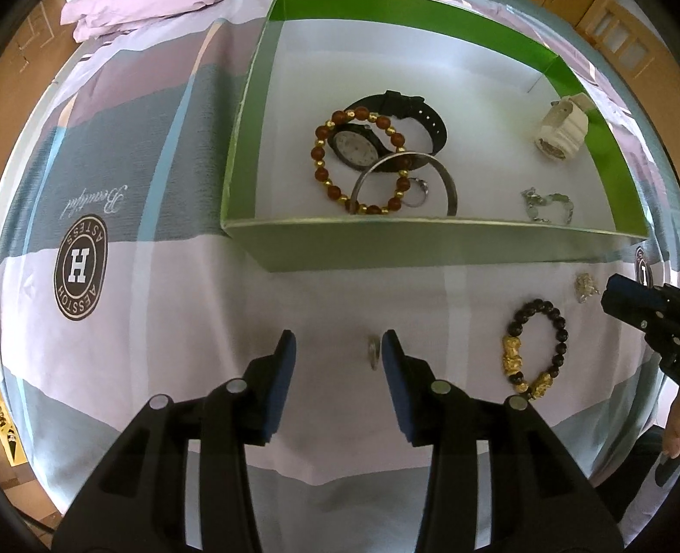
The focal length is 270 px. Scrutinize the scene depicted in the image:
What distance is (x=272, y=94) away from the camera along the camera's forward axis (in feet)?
0.536

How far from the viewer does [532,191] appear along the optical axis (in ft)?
0.538

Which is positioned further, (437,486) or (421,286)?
(421,286)

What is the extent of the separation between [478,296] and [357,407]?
0.316ft

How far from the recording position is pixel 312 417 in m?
0.129

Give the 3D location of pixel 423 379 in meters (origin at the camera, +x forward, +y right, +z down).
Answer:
(0.086, 0.029, 0.036)

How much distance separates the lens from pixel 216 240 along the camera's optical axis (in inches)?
5.13

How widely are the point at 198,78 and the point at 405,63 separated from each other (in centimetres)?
18.5

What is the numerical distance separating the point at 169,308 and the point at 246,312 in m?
0.051

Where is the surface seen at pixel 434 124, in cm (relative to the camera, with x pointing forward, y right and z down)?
(15.8, 6.7, -10.6)

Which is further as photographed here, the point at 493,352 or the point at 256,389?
the point at 493,352

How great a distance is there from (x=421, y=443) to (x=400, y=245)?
7.2cm

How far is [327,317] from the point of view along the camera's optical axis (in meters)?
0.140

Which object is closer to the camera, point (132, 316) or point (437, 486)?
point (437, 486)

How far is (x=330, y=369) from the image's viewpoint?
13.5 centimetres

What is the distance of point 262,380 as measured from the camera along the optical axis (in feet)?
0.268

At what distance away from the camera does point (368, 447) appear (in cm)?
12.8

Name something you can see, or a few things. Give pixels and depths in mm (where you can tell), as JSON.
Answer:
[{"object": "green box", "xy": [424, 247], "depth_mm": 107}, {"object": "silver bangle", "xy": [449, 184]}, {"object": "brown bead bracelet", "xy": [324, 166]}, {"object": "black-and-gold bead bracelet", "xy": [534, 345]}, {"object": "white watch", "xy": [559, 132]}, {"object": "black watch", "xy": [398, 123]}]
